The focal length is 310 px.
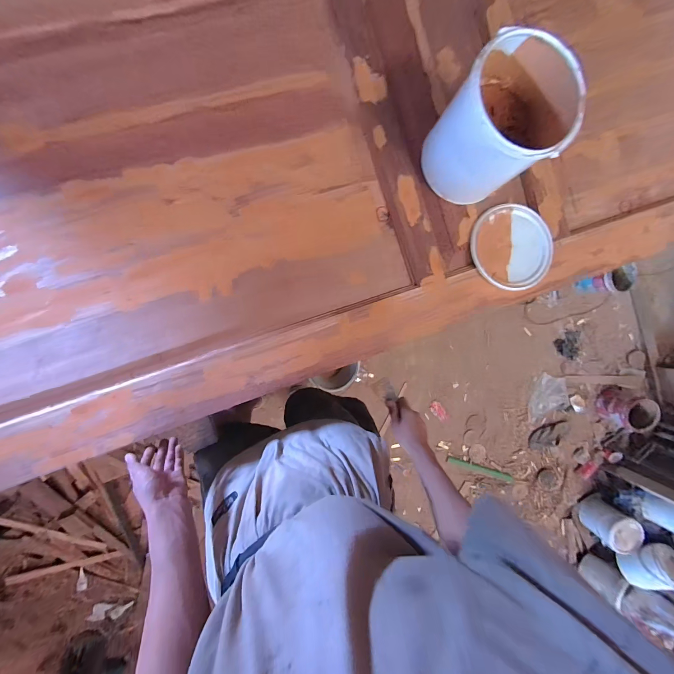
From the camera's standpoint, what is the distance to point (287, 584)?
298 millimetres

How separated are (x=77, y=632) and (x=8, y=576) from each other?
398 mm

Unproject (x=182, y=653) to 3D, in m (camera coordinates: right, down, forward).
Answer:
(-0.169, 0.346, 0.333)

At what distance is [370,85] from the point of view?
23.58 inches

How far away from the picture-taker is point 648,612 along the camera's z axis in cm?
161.8

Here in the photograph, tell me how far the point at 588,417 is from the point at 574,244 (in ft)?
5.352

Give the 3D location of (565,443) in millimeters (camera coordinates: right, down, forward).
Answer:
(1325, 615, 1766)

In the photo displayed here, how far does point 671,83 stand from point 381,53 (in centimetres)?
68.5

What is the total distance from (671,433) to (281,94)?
8.200 feet

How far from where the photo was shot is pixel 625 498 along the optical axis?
67.13 inches

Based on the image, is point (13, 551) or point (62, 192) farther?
point (13, 551)

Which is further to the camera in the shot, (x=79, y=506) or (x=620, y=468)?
(x=620, y=468)

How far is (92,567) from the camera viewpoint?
1328 millimetres

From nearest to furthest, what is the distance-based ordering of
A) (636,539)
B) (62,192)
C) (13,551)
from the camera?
(62,192)
(13,551)
(636,539)

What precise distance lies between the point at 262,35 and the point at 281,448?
0.788 m

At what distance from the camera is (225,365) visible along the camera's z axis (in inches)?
22.73

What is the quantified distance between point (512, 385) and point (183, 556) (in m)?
1.721

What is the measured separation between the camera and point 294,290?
0.595 meters

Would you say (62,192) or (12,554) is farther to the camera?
(12,554)

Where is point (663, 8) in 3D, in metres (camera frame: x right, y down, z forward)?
(0.729, -0.734, 0.682)

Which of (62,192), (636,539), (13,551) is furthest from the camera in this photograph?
(636,539)

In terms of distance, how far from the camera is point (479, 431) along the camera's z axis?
5.428 ft

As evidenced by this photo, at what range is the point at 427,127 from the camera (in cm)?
61.7
